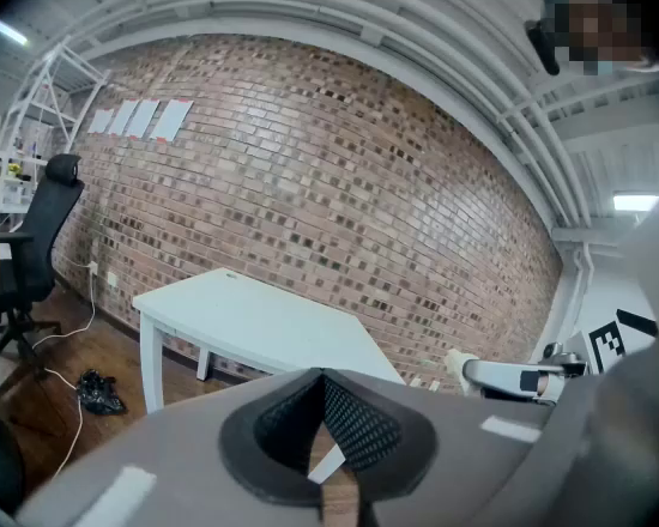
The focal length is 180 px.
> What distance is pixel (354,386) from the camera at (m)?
About 0.079 m
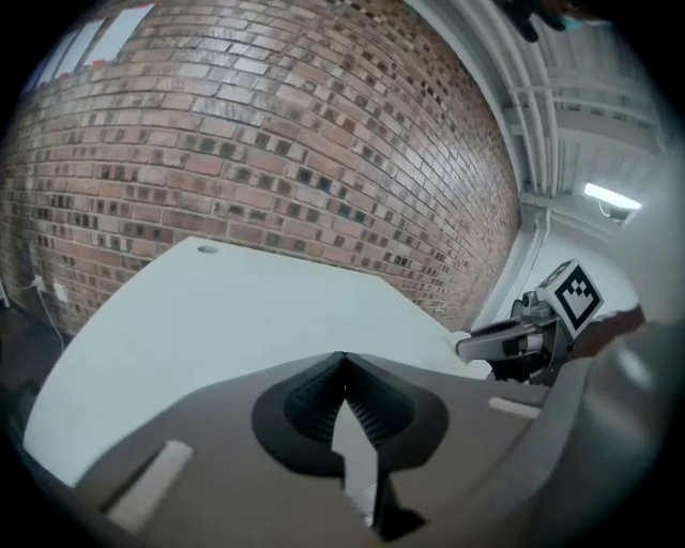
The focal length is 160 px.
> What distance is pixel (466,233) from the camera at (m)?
About 1.057 m
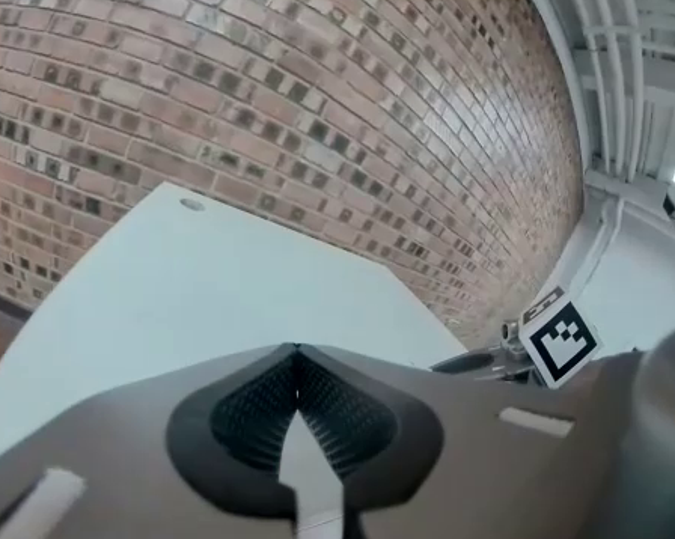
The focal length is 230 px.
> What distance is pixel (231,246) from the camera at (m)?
About 0.379 m
